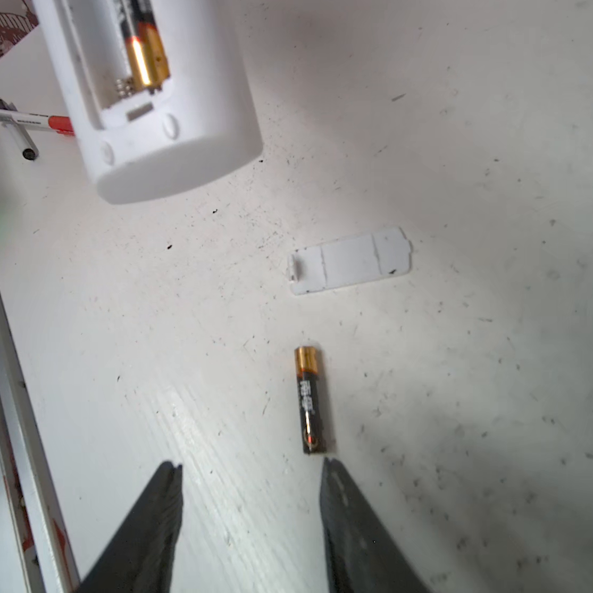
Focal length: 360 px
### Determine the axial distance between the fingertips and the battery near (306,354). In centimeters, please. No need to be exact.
7 centimeters ahead.

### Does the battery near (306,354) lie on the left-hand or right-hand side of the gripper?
Right, I think.

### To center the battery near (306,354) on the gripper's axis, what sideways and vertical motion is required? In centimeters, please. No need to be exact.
You'd move 3 centimeters right and 2 centimeters down.

